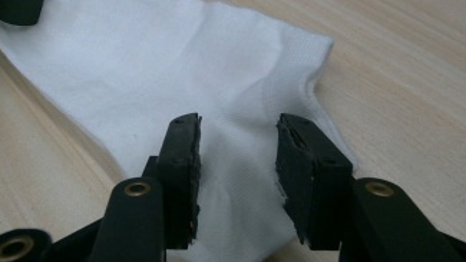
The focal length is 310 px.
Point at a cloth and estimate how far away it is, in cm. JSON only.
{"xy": [139, 55], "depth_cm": 13.2}
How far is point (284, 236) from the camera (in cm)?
9.1
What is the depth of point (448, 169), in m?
0.108
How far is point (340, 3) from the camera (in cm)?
14.5
